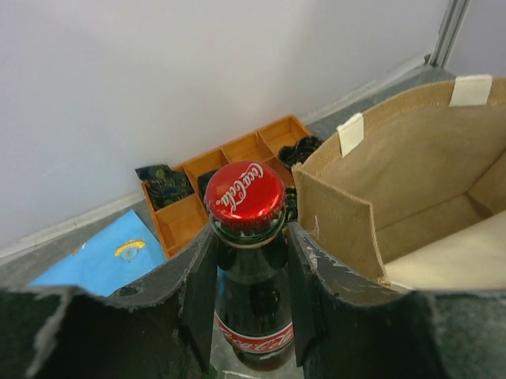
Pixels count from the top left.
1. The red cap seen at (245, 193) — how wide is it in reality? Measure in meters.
0.029 m
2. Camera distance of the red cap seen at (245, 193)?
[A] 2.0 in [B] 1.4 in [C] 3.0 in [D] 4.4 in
D
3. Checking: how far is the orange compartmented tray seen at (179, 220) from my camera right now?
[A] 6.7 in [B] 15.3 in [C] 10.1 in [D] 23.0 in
D
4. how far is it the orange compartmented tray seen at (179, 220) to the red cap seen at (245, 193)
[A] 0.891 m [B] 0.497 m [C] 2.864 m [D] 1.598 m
B
